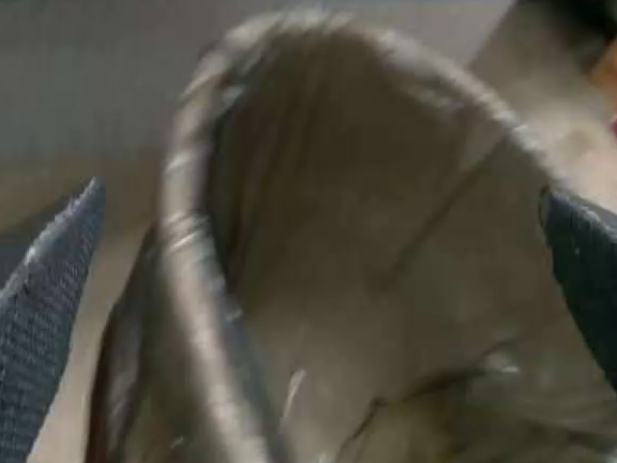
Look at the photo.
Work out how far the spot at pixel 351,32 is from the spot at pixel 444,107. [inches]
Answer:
That's roughly 2.4 inches.
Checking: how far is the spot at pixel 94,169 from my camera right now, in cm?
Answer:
Roughly 46.5 centimetres.
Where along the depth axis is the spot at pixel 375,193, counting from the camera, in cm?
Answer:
Roughly 30.9 centimetres from the viewpoint.
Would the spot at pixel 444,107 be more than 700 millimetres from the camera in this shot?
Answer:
nope
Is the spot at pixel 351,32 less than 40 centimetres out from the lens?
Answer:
yep
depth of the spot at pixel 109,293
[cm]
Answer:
The spot at pixel 109,293 sits about 42.8 centimetres away.
